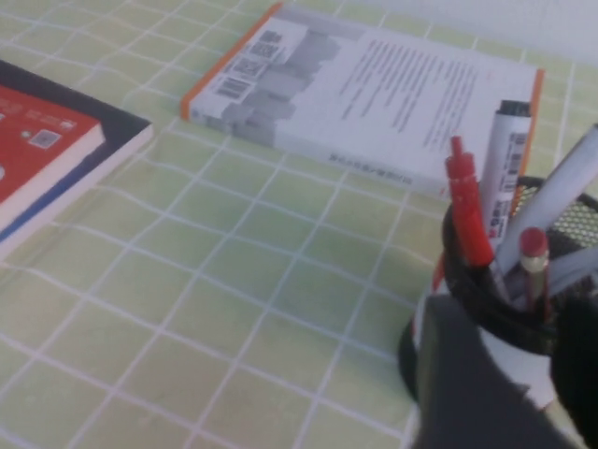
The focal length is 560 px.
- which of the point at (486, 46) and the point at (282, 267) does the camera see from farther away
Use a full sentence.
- Depth comparison of the point at (486, 46) and the point at (282, 267): the farther is the point at (486, 46).
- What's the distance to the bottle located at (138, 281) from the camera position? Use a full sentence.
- This photo doesn't show any bottle.
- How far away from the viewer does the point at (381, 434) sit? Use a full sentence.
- Measured from the camera, the point at (381, 434) is 28.1 cm away.
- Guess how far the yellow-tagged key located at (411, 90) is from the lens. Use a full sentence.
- I can't find the yellow-tagged key in this picture.
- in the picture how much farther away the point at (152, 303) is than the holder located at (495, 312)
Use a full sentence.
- The additional distance from the camera to the point at (152, 303), beyond the holder located at (495, 312), is 9.9 cm.
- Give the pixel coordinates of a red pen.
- (467, 215)
